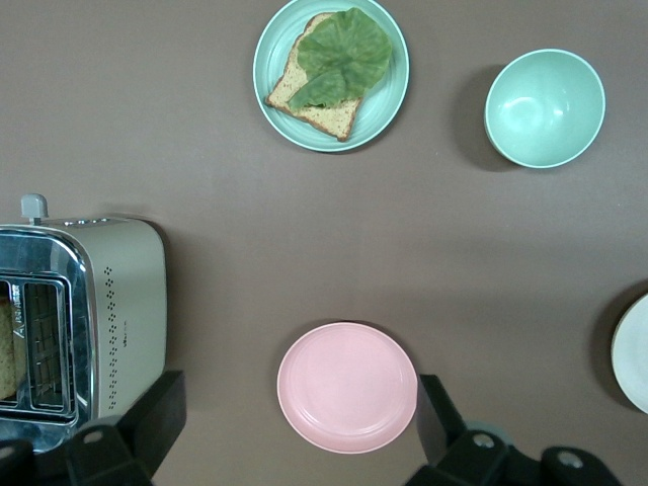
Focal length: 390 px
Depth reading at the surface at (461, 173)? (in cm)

about 52.1 cm

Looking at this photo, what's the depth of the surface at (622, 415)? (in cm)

about 54.3 cm

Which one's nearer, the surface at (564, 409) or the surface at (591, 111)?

the surface at (591, 111)

